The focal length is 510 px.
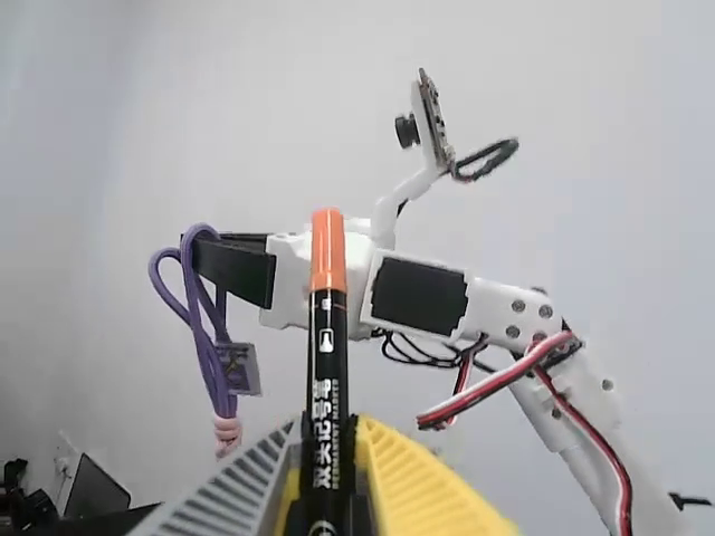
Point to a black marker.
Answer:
(325, 402)

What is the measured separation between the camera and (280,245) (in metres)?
0.28
